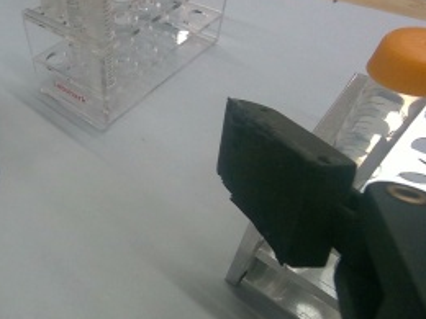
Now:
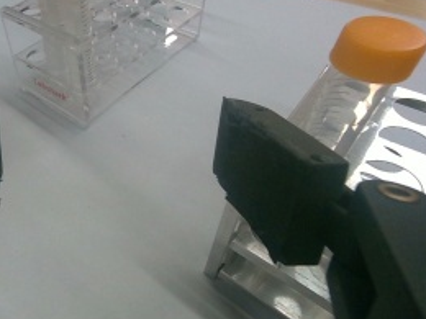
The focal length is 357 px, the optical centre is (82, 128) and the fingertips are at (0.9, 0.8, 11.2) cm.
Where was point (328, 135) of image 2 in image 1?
[357, 145]
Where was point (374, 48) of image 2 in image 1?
[415, 60]
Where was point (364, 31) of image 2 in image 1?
[406, 43]
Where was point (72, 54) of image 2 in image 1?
[94, 58]
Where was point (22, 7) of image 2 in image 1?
[43, 9]
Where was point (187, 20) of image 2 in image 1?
[207, 24]
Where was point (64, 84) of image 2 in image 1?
[84, 87]
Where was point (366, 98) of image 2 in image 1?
[400, 109]
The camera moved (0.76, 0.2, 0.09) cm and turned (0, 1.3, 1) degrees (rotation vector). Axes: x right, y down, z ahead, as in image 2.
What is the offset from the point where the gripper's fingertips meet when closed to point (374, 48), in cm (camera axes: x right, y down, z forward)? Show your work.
Same point in image 1: (415, 60)
Lens distortion: small
Corrected for the turn = (415, 60) rotated by (0, -1.3, -1) degrees = (399, 56)
Parallax in x = 399 - 374 = 25 px
Pixels from centre = 399 - 82 = 317 px
Depth = (focal length * move right - pixels from centre * move ahead) / parallax = (357 * 0.76 - 317 * 0.09) / 25 = (271.32 - 28.53) / 25 = 242.79 / 25 = 9.7 cm
Right of the camera = (x - centre x) * depth / focal length = (374 - 82) * 9.7 / 357 = 7.9 cm
Down from the camera = (y - centre y) * depth / focal length = (48 - 128) * 9.7 / 357 = -2.2 cm
From the fingertips = (right, down, depth) - fingertips = (7.9, -2.2, 9.7) - (0.9, 0.8, 11.2) = (7.0, -3.0, -1.5) cm
Would the fingertips close on that exact spot? no
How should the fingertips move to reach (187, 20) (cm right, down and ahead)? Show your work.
Same point in image 1: (207, 24)
Lens distortion: small
Corrected for the turn = (207, 24) rotated by (0, -1.3, -1) degrees = (196, 23)
Parallax in x = 196 - 187 = 9 px, too small to triangulate
Depth: about 30.4 cm
Right of the camera = (x - centre x) * depth / focal length = (187 - 82) * 30.4 / 357 = 8.9 cm
Down from the camera = (y - centre y) * depth / focal length = (20 - 128) * 30.4 / 357 = -9.2 cm
From the fingertips = (right, down, depth) - fingertips = (8.9, -9.2, 30.4) - (0.9, 0.8, 11.2) = (8.0, -10.0, 19.2) cm
Would the fingertips close on that exact spot? no
